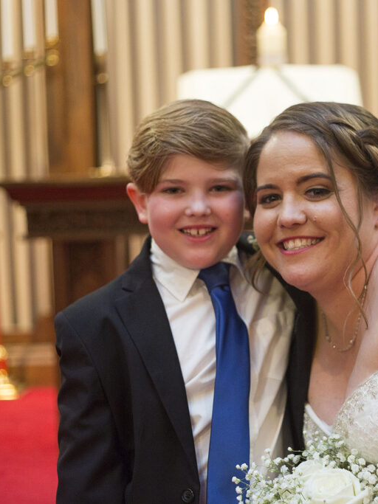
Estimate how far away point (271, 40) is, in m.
3.27
